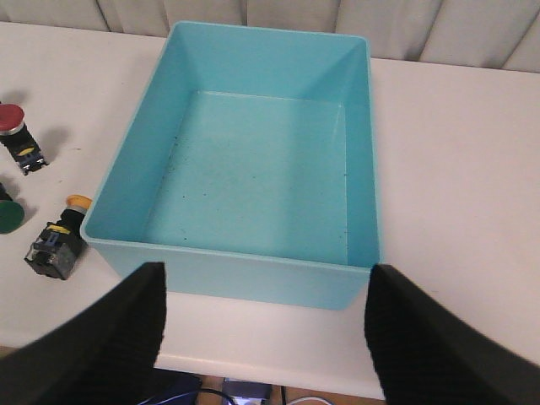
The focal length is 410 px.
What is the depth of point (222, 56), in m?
0.531
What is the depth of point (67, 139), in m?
0.527
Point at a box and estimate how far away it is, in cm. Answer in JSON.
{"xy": [239, 183], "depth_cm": 48.4}
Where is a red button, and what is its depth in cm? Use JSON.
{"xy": [13, 116], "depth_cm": 44.2}
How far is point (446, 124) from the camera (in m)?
0.560
